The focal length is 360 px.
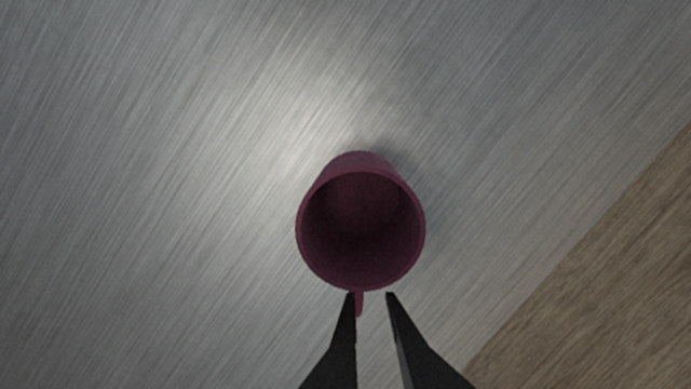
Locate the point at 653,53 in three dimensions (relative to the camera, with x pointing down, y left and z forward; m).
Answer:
(-0.106, -0.231, 0.269)

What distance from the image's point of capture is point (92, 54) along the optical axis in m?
0.280

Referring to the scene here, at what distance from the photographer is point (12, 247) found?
314 mm

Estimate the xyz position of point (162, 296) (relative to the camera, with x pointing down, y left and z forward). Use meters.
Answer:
(0.091, 0.163, 0.320)

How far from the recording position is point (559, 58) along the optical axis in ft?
0.891

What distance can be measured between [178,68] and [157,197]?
0.107m

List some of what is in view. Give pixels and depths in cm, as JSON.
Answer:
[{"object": "mug", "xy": [360, 225], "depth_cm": 29.8}]

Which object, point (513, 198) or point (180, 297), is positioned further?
point (180, 297)

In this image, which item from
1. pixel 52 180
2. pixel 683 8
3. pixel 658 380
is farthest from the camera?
pixel 658 380

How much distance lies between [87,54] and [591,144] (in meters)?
0.402

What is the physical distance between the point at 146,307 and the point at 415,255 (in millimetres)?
260

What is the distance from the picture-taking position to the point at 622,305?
619 mm

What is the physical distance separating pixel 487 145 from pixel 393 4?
12.9 centimetres

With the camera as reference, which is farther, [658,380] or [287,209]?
[658,380]

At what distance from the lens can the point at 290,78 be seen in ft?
0.917

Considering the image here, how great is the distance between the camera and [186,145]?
0.292 meters

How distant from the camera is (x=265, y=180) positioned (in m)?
0.296

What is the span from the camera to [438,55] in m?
0.273
